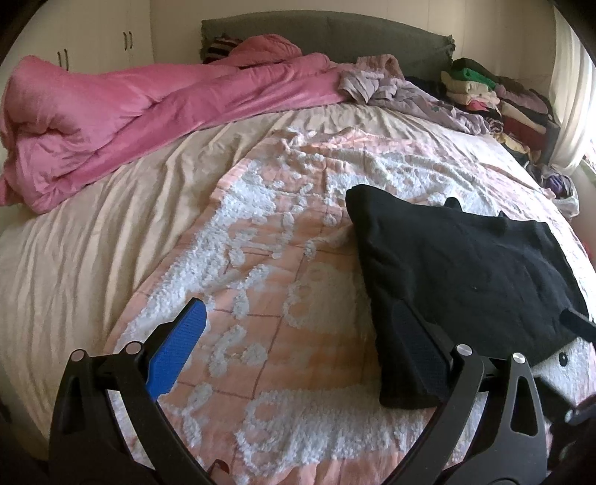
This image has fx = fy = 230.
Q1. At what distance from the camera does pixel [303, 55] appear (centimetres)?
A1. Roughly 128.8 cm.

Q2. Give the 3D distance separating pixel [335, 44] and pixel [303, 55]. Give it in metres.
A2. Around 0.262 m.

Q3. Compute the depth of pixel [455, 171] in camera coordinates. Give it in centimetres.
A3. About 37.6 cm.

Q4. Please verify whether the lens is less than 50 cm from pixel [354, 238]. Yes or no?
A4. Yes.

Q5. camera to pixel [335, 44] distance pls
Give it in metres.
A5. That's 1.234 m.

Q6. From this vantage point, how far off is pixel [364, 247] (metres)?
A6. Close to 0.196 m.

